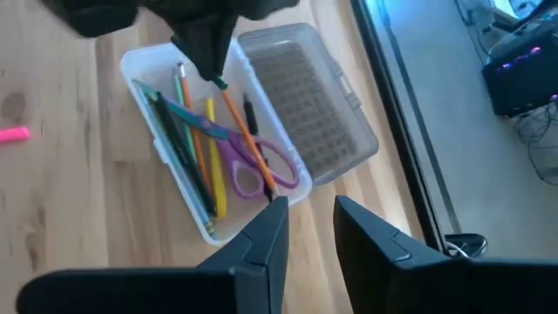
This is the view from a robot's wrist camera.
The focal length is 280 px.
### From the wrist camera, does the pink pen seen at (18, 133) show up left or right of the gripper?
Left

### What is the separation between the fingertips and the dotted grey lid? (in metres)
Approx. 0.318m

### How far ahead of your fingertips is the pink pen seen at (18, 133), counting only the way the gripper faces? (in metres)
Approx. 0.141m

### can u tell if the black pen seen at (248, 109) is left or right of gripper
Left

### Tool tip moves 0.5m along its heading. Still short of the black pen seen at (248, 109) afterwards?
No

